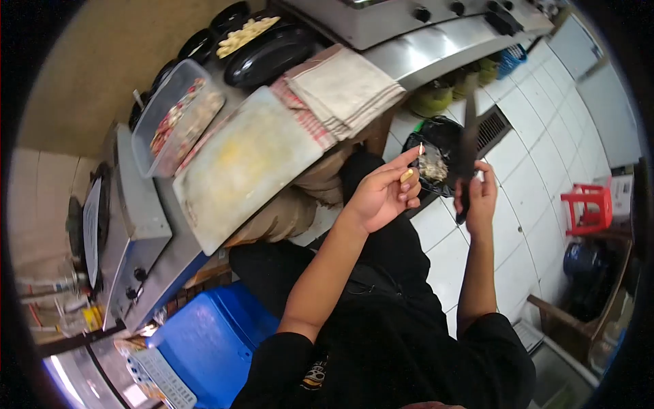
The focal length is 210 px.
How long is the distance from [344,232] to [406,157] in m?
0.155

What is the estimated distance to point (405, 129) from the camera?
4.006 ft

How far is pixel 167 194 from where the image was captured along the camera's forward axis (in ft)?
1.410

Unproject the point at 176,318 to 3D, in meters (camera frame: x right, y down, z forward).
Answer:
(-0.605, 0.432, 0.599)

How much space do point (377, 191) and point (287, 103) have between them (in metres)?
0.260

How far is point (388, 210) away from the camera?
1.047ft

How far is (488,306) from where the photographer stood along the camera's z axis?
11.28 inches

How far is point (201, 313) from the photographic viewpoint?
0.575 metres

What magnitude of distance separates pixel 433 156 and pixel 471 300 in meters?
0.751

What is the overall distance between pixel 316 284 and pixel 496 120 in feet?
4.502

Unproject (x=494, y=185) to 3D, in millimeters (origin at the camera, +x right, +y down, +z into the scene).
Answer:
(283, -45, 266)

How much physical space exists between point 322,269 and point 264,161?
227mm

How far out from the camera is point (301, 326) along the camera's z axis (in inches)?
13.30

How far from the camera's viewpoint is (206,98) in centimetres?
38.9

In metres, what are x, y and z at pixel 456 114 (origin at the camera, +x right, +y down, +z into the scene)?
(0.710, -0.529, 0.884)

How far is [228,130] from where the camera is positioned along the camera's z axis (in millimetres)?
404

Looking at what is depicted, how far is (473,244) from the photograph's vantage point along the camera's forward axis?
0.319 metres

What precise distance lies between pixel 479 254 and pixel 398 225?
24.1 cm
